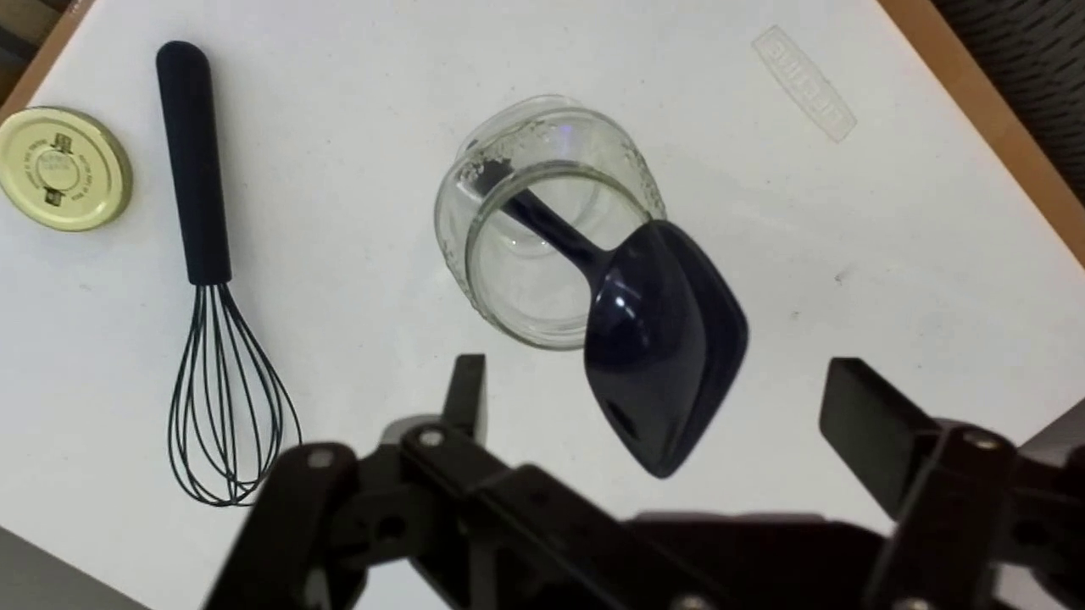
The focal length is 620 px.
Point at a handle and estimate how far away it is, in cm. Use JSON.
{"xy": [182, 60], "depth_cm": 31.2}
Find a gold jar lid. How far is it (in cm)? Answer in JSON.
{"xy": [65, 170], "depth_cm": 33.4}
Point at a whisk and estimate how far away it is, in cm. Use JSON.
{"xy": [227, 378], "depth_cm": 39.1}
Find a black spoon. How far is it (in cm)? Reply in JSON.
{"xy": [668, 335], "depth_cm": 15.4}
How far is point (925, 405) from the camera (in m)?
0.43
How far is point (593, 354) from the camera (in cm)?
18.1
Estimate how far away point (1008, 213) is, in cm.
38.8
